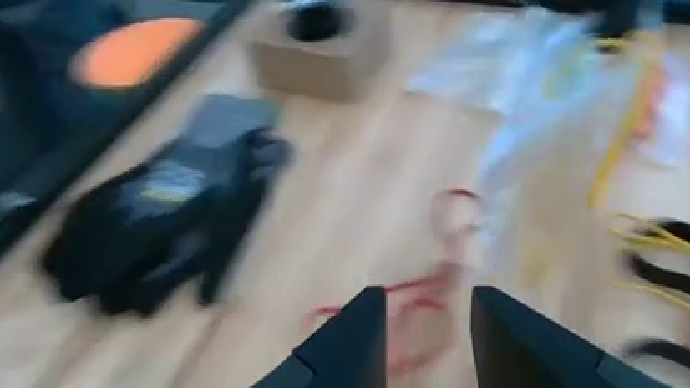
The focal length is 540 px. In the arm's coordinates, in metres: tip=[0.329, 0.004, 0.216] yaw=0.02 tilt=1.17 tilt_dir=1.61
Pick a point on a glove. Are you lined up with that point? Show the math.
Glove: pixel (166, 216)
Spot straight below the gripper: below the image
Error right in the image ≈ -0.185 m
Error up in the image ≈ 0.231 m
Image right, in the arm's axes = (cos(yaw), sin(yaw)) = (cos(0.02), sin(0.02)) = (1.000, 0.020)
Image up, in the arm's axes = (-sin(yaw), cos(yaw)) = (-0.020, 1.000)
Move = error right · image right + error up · image up = -0.185 · (1.000, 0.020) + 0.231 · (-0.020, 1.000) = (-0.190, 0.227) m
Target = tip + move = (0.329, 0.004) + (-0.190, 0.227) = (0.139, 0.231) m
Length of the move = √((-0.190)² + 0.227²) = 0.296 m
Lined up (within 0.02 m)? 0.296 ≥ 0.02, so no
